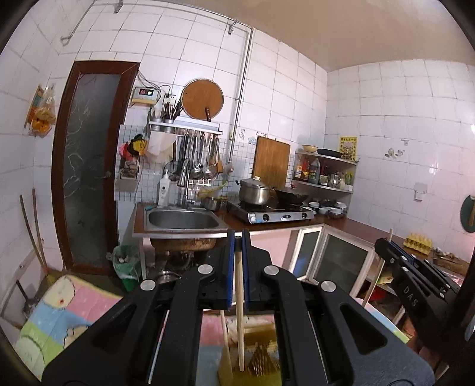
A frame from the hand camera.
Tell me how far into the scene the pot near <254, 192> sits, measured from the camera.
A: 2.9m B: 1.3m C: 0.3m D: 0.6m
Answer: B
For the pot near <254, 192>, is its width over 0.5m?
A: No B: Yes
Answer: A
